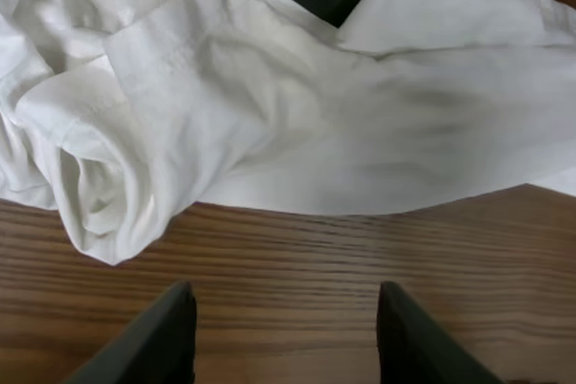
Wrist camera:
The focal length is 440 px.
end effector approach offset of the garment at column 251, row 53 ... 13 cm
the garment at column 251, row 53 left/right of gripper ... Left
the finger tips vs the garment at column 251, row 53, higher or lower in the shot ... Lower
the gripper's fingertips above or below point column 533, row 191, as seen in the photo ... Below
